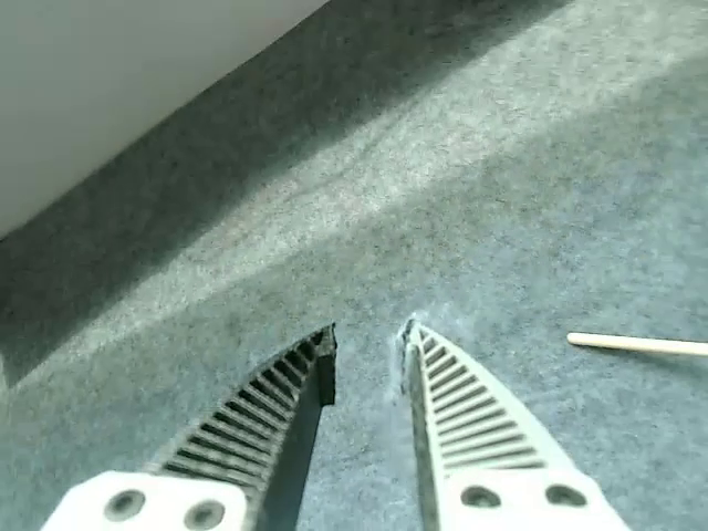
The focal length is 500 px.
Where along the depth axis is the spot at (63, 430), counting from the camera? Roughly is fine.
~38 centimetres

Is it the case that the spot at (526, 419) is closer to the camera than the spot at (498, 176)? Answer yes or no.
yes

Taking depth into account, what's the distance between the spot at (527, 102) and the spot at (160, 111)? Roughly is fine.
~27 centimetres

